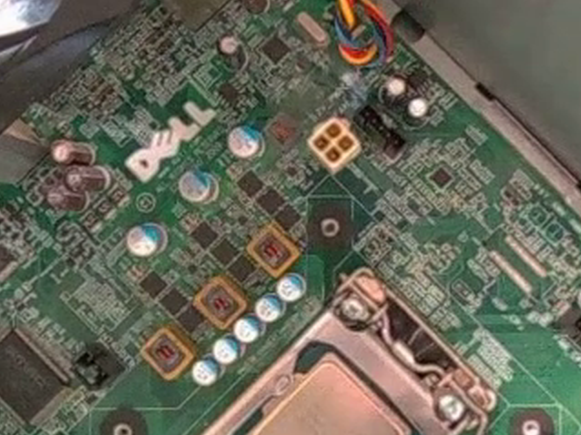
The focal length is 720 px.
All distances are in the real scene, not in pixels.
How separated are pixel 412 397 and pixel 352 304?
0.03 metres

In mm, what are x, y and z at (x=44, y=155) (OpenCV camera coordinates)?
(-65, -17, 200)

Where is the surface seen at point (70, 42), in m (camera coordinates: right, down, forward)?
(-0.043, -0.034, 0.147)

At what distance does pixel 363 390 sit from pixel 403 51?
0.09 meters

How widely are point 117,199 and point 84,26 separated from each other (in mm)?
63

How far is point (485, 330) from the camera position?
190 mm

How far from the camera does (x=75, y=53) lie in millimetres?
148

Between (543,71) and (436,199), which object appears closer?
(543,71)

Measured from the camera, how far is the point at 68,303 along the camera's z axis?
199mm

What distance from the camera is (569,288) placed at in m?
0.19

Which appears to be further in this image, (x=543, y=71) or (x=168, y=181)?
(x=168, y=181)

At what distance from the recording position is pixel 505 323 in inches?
7.47

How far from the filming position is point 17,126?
188mm

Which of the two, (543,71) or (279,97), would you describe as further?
(279,97)

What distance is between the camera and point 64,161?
18.9cm

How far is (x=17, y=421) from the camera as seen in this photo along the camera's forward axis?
197mm

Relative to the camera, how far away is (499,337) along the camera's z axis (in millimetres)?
190

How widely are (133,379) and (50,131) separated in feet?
0.23

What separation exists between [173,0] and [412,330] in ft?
0.34

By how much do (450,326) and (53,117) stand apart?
0.12m

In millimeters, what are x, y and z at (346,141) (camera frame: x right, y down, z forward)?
(15, -20, 189)
